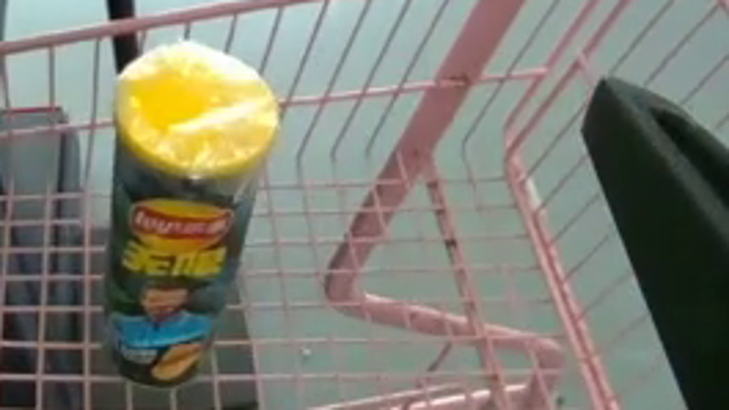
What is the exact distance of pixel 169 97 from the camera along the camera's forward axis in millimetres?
338

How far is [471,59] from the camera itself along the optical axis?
0.56 meters

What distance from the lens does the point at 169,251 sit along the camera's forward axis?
14.61 inches

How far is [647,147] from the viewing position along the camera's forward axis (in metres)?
0.11

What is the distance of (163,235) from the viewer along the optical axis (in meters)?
0.36

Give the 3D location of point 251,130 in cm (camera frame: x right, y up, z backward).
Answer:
(-4.2, 2.8, -33.8)

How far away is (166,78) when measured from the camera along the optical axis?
1.127 ft

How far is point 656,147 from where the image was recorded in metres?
0.11

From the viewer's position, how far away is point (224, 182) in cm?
33.7

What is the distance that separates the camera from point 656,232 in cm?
11.3
